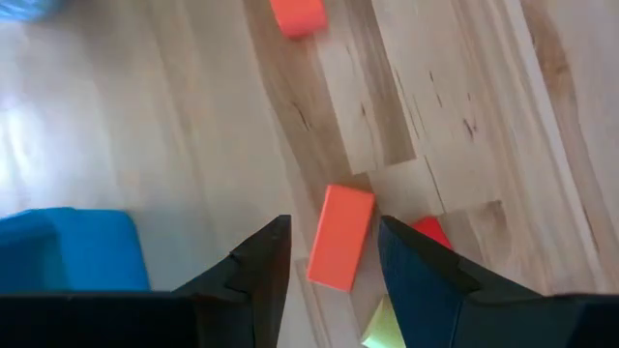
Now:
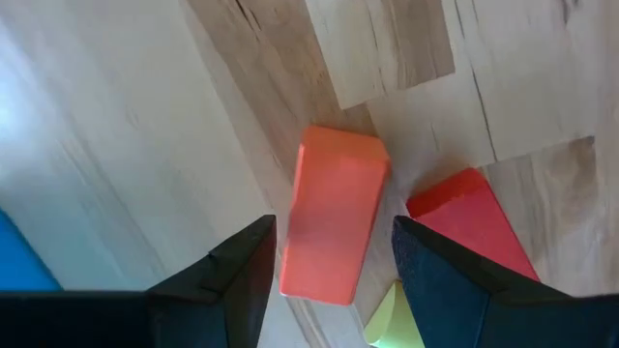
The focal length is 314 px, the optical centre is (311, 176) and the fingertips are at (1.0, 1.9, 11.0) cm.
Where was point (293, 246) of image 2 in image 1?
[317, 249]
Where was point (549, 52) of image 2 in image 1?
[466, 152]
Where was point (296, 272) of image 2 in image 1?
[317, 266]
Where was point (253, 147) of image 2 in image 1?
[299, 194]
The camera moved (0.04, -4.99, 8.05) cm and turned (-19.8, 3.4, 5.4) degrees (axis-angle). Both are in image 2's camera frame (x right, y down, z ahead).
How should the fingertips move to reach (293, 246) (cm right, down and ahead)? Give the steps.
Match in image 1: (317, 249)
Lens distortion: small
With the camera's turn undone = (317, 249) rotated by (19.8, -3.4, -5.4) degrees = (300, 139)
Disparity in y = 139 − 246 = -107 px
Pixels from centre = 139 − 176 = -37 px
Depth = (focal length × move down − pixels from centre × move ahead) ÷ disparity = (314 × (-4.99) − (-37) × 8.05) ÷ (-107) = (-1566.86 − (-297.85)) ÷ (-107) = -1269.01 ÷ (-107) = 11.9 cm
Right of the camera = (x − centre x) × depth ÷ focal length = (293 − 311) × 11.9 ÷ 314 = -0.7 cm
Down from the camera = (y − centre y) × depth ÷ focal length = (246 − 176) × 11.9 ÷ 314 = 2.7 cm
From the fingertips = (right, down, depth) − fingertips = (-0.7, 2.7, 11.9) − (1.0, 1.9, 11.0) = (-1.7, 0.8, 0.9) cm
Between the fingers? maybe
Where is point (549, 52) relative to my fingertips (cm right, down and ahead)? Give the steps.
Match in image 1: (466, 152)
Lens distortion: small
With the camera's turn undone = (466, 152) rotated by (19.8, -3.4, -5.4) degrees = (449, 22)
Disparity in x = 449 − 549 = -100 px
Pixels from centre = 449 − 311 = 138 px
Depth = (focal length × move right − pixels from centre × move ahead) ÷ disparity = (314 × 0.04 − 138 × 8.05) ÷ (-100) = (12.56 − 1110.9) ÷ (-100) = -1098.34 ÷ (-100) = 11.0 cm
Right of the camera ≈ 8.5 cm
Down from the camera ≈ -4.4 cm
From the fingertips = (right, down, depth) − fingertips = (8.5, -4.4, 11.0) − (1.0, 1.9, 11.0) = (7.5, -6.3, 0.0) cm
Between the fingers? no
